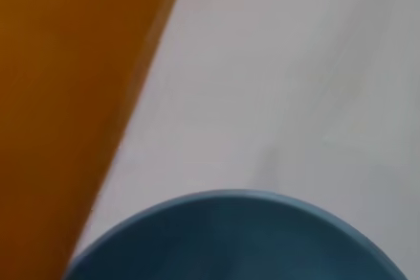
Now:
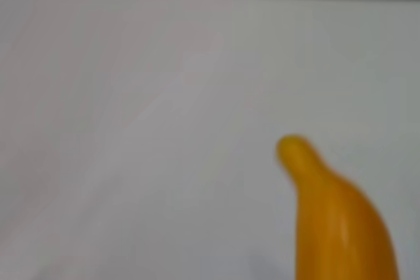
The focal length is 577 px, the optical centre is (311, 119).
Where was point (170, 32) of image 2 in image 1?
out of view
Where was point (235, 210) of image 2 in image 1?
[393, 133]
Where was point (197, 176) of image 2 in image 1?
[347, 97]
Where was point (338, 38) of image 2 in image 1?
out of view
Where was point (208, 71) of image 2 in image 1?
out of view
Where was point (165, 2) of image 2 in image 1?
out of view
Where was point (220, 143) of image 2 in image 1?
[368, 60]
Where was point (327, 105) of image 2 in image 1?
out of view
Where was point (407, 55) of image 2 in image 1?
out of view
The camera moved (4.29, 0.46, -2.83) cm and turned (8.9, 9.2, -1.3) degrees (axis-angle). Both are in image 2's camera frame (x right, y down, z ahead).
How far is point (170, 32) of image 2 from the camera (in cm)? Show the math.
Same point in image 1: out of view, so can't triangulate
Depth ≈ 54.8 cm
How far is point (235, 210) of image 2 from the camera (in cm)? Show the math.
Same point in image 1: (393, 133)
Lens distortion: small
With the camera's turn undone = (393, 133) rotated by (-8.9, -9.2, 1.3) degrees = (299, 224)
Disparity in x = 299 - 235 = 64 px
Pixels from centre = 299 - 311 = -12 px
Depth = (focal length · move right - pixels from centre · move ahead) / disparity = (577 · 4.29 - (-12) · (-2.83)) / 64 = (2475.33 - 33.96) / 64 = 2441.37 / 64 = 38.1 cm
